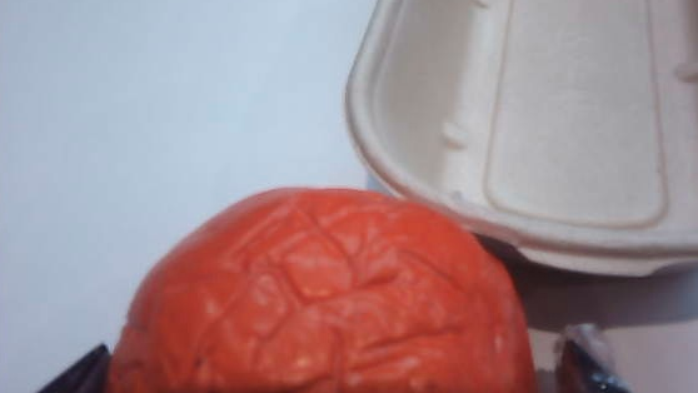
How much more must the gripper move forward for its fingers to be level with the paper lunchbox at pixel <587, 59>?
~11.9 cm

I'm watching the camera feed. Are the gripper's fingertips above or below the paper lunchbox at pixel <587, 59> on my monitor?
below

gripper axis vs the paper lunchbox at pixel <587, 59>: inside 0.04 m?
no

